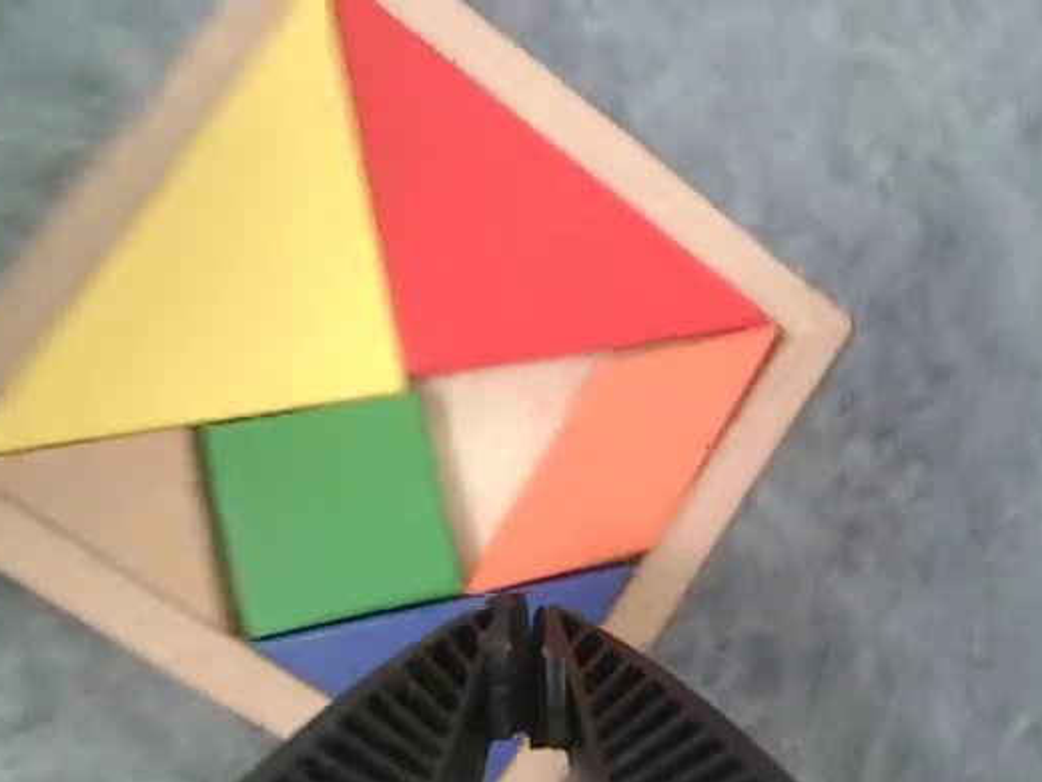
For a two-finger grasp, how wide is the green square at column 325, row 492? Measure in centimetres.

about 3.7 cm

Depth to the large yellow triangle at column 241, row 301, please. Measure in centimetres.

about 15.1 cm

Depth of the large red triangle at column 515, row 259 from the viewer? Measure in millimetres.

about 160 mm

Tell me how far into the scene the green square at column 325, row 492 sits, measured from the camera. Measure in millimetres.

about 153 mm

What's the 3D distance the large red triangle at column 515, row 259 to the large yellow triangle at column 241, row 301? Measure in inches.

about 1.8 in

